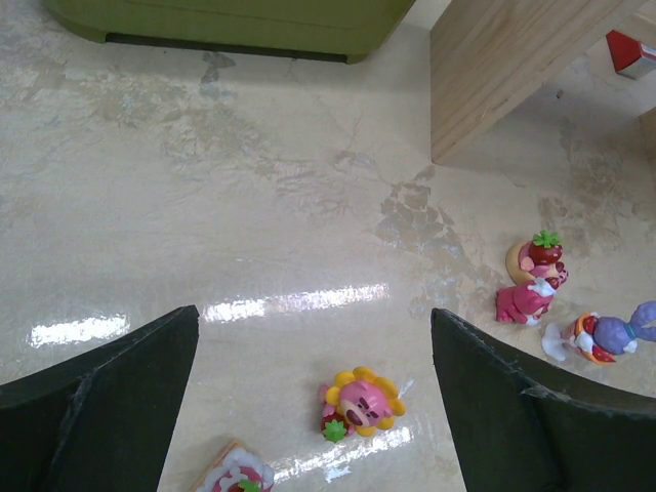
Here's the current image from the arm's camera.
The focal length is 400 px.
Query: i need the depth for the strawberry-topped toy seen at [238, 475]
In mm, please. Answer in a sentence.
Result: In this image, the depth of the strawberry-topped toy seen at [238, 475] is roughly 247mm.
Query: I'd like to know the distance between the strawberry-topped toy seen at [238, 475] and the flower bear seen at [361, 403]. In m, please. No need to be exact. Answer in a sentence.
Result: A string stretched from the strawberry-topped toy seen at [238, 475] to the flower bear seen at [361, 403] would measure 0.09m.
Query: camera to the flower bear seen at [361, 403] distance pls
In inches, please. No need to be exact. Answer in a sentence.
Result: From the viewpoint of this photo, the flower bear seen at [361, 403] is 11in away.
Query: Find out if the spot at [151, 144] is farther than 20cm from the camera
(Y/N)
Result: Y.
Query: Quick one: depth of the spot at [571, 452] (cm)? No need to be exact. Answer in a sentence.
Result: The depth of the spot at [571, 452] is 6cm.
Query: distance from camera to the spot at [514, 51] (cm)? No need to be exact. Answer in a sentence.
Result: In this image, the depth of the spot at [514, 51] is roughly 34cm.
